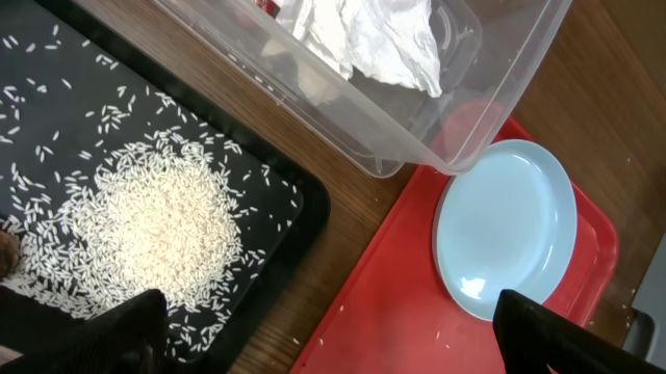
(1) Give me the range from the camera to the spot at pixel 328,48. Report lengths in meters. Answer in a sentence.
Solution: The depth of the spot at pixel 328,48 is 0.260 m.
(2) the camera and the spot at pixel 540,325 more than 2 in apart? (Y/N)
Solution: Y
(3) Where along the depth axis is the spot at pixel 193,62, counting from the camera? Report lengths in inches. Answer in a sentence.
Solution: The spot at pixel 193,62 has a depth from the camera of 9.9 in.
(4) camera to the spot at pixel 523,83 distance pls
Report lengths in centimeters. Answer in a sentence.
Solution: The spot at pixel 523,83 appears at a camera distance of 22.6 cm.
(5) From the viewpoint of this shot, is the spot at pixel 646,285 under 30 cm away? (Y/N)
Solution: N
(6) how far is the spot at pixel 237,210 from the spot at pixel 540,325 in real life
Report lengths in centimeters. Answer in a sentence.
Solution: The spot at pixel 540,325 and the spot at pixel 237,210 sit about 22.7 cm from each other.
